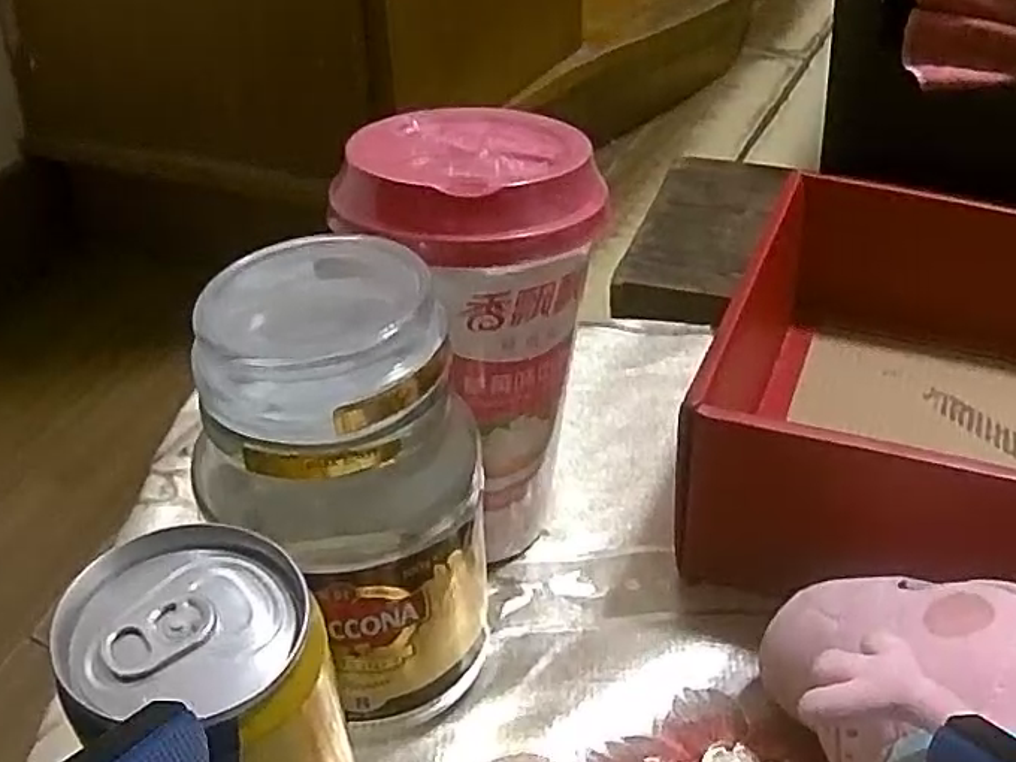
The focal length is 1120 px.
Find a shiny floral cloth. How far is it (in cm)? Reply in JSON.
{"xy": [577, 638], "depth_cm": 35.2}
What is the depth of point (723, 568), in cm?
36.4
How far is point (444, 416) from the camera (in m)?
0.278
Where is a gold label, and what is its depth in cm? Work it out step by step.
Location: (318, 463)
Edge pixels: (244, 464), (395, 458)
Span in the image = √((395 - 244)² + (464 - 458)²) = 151 px
Real span ≈ 3.6 cm
Depth = focal length · real span / span in the image = 1120 · 3.6 / 151 = 26.7 cm
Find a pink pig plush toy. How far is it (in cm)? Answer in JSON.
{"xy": [936, 655], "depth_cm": 26.0}
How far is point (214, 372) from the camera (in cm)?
25.3
